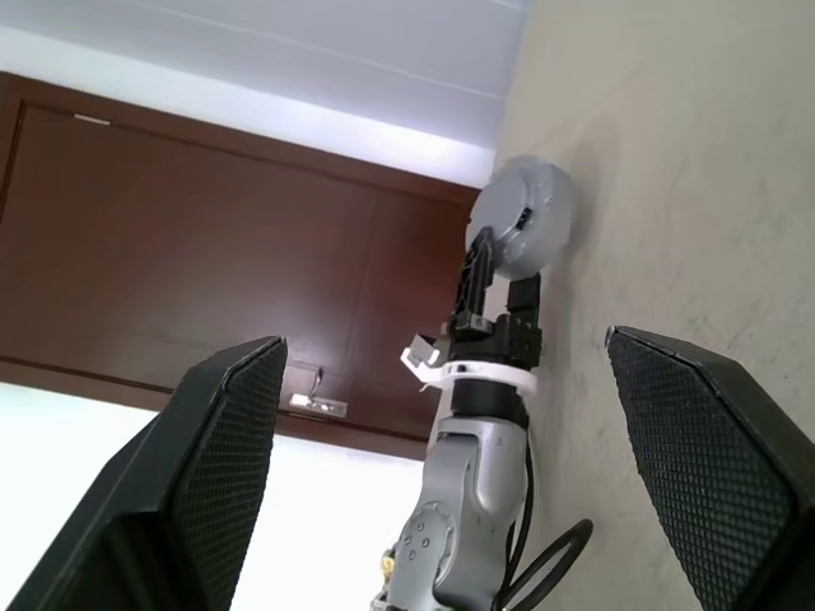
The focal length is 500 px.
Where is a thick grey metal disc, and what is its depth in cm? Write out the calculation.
Position in the image: (527, 200)
Endpoints: (495, 256), (560, 168)
Apparent size = sqrt((560 - 495)^2 + (256 - 168)^2) = 109 px
True size ≈ 7.7 cm
Depth = focal length * true size / apparent size = 500 * 7.7 / 109 = 35.3 cm
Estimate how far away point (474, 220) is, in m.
0.406
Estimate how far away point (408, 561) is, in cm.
29.8
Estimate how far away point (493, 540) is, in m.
0.293
